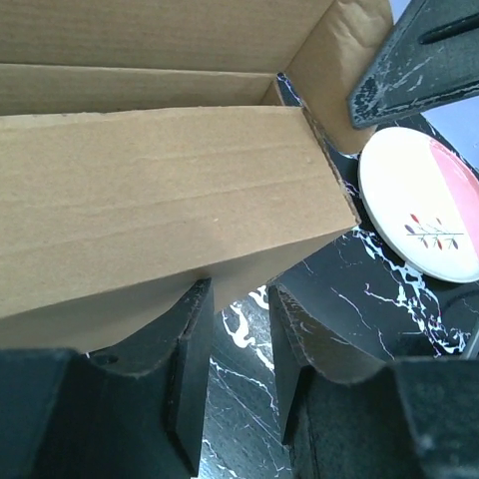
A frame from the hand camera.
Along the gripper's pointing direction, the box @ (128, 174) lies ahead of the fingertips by 15 mm.
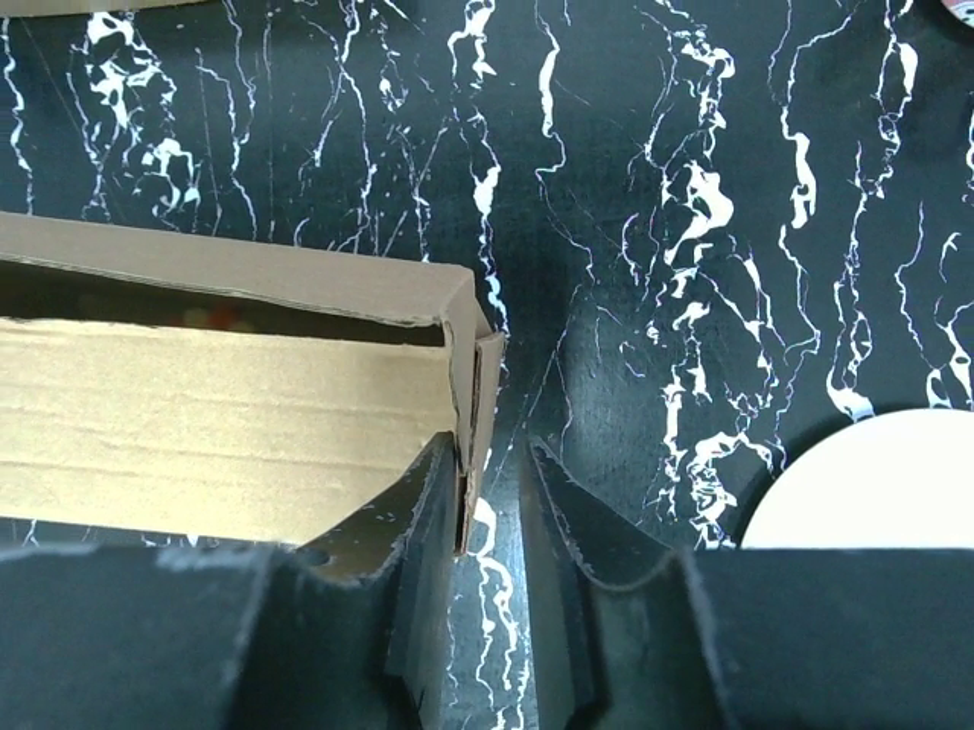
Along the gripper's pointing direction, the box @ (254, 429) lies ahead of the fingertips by 17 mm.
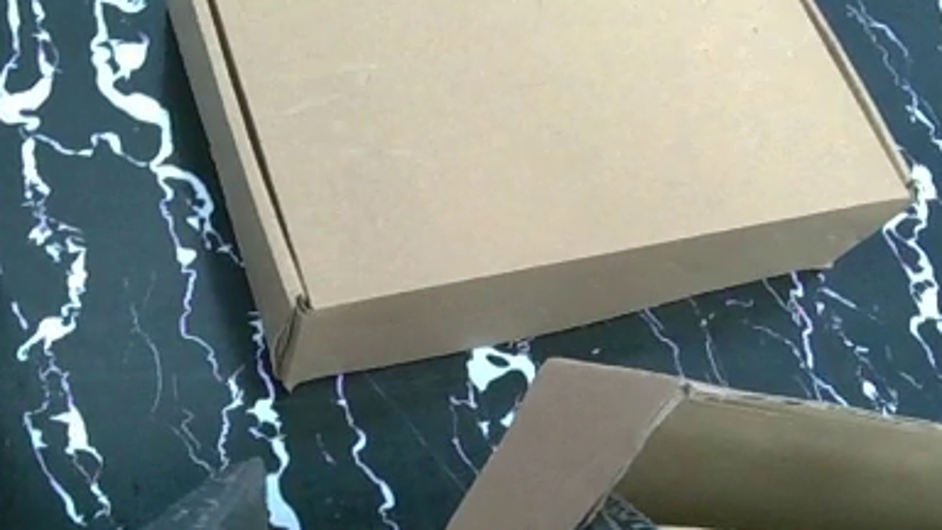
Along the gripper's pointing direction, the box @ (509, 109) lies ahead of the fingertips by 219 mm.
